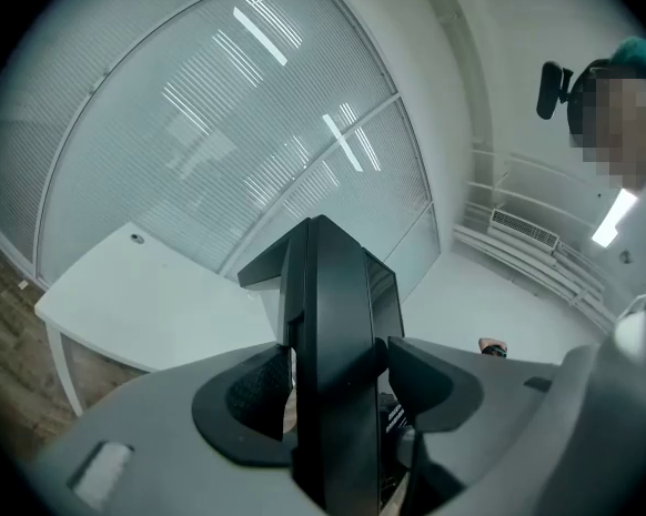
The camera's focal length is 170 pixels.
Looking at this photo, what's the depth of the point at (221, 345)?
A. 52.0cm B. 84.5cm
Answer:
A
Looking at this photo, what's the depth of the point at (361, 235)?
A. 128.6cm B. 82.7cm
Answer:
A
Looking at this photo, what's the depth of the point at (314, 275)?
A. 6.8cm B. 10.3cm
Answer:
B
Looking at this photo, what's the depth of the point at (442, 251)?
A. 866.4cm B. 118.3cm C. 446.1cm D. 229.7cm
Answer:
D
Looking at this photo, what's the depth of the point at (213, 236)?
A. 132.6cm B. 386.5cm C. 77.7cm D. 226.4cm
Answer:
C
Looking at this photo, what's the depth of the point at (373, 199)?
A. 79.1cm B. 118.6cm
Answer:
B
